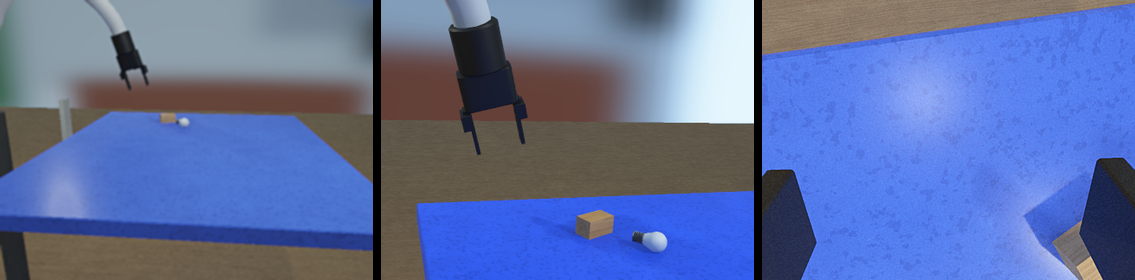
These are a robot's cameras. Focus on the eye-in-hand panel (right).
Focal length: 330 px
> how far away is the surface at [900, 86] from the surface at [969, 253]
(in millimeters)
123 millimeters.
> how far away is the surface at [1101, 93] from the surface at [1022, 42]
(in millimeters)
68 millimeters.
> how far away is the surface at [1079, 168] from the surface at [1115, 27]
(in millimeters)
92 millimeters.
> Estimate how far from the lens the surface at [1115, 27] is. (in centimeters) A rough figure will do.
20 centimeters.
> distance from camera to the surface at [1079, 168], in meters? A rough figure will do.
0.23 meters.
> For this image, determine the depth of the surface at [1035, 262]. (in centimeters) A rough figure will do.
24 centimeters.
